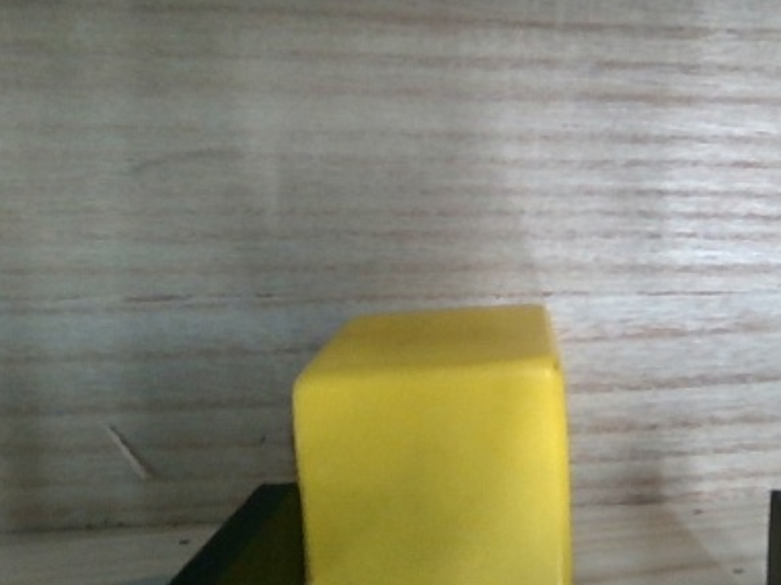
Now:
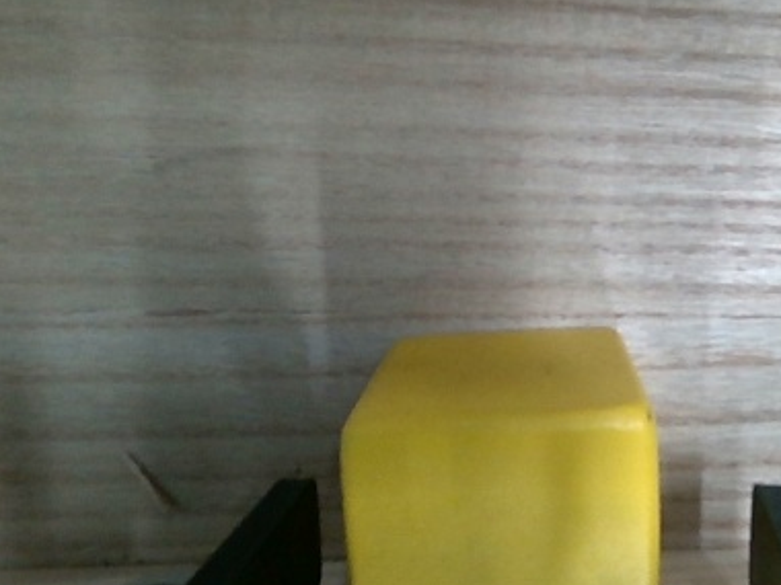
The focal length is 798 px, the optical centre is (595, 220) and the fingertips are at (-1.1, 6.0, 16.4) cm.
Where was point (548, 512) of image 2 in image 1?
[471, 450]
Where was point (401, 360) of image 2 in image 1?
[350, 332]
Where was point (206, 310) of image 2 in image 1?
[179, 296]
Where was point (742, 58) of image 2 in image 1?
[648, 65]
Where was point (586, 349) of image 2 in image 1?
[513, 320]
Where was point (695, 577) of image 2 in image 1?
[622, 527]
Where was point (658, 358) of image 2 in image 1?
[583, 331]
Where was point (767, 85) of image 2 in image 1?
[671, 88]
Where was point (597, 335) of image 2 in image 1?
[526, 310]
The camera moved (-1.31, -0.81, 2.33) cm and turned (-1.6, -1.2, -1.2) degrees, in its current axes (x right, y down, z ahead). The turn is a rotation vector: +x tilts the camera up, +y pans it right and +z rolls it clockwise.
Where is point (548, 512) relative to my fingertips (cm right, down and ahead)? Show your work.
Same point in image 1: (471, 450)
Lens distortion: small
With the camera's turn undone = (471, 450) rotated by (1.6, 1.2, 1.2) degrees = (484, 423)
Parallax in y = 423 - 512 = -89 px
Pixels from centre = 423 - 220 = 203 px
Depth = (focal length * move down - pixels from centre * move ahead) / parallax = (798 * (-0.81) - 203 * 2.33) / (-89) = (-646.38 - 472.99) / (-89) = -1119.37 / (-89) = 12.6 cm
Right of the camera = (x - centre x) * depth / focal length = (548 - 595) * 12.6 / 798 = -0.7 cm
Down from the camera = (y - centre y) * depth / focal length = (512 - 220) * 12.6 / 798 = 4.6 cm
Offset = (right, down, depth) - fingertips = (-0.7, 4.6, 12.6) - (-1.1, 6.0, 16.4) = (0.4, -1.4, -3.8) cm
Is that point where the fingertips would close? maybe
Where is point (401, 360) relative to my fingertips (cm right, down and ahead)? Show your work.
Same point in image 1: (350, 332)
Lens distortion: small
With the camera's turn undone = (350, 332) rotated by (1.6, 1.2, 1.2) degrees = (367, 304)
Parallax in y = 304 - 360 = -56 px
Pixels from centre = 304 - 220 = 84 px
Depth = (focal length * move down - pixels from centre * move ahead) / parallax = (798 * (-0.81) - 84 * 2.33) / (-56) = (-646.38 - 195.72) / (-56) = -842.1 / (-56) = 15.0 cm
Right of the camera = (x - centre x) * depth / focal length = (401 - 595) * 15.0 / 798 = -3.6 cm
Down from the camera = (y - centre y) * depth / focal length = (360 - 220) * 15.0 / 798 = 2.6 cm
Offset = (right, down, depth) - fingertips = (-3.6, 2.6, 15.0) - (-1.1, 6.0, 16.4) = (-2.5, -3.4, -1.4) cm
Is that point where the fingertips would close? no
